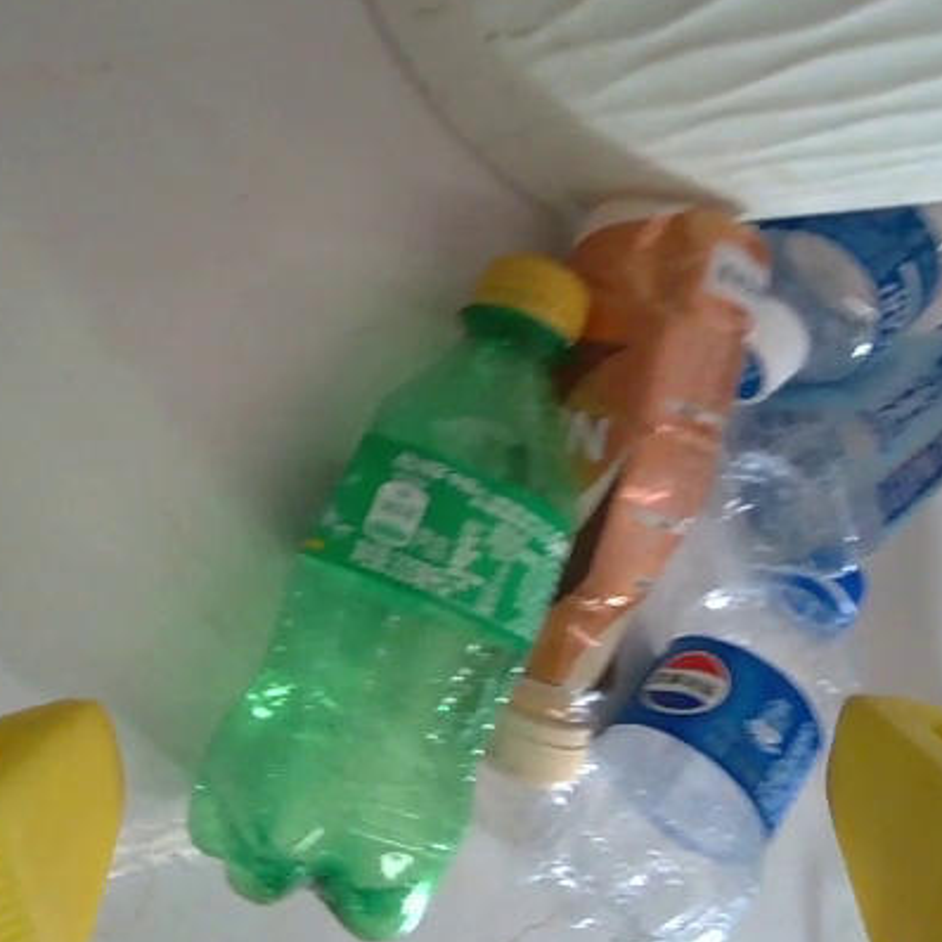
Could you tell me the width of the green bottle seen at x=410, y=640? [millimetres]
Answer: Approximately 56 millimetres.
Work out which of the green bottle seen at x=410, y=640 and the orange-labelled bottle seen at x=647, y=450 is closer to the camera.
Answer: The green bottle, it seems.
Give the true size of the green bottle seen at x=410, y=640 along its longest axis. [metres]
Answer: It's about 0.155 metres long.
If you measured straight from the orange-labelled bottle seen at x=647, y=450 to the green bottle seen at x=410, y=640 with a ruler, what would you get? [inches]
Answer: About 3.4 inches.
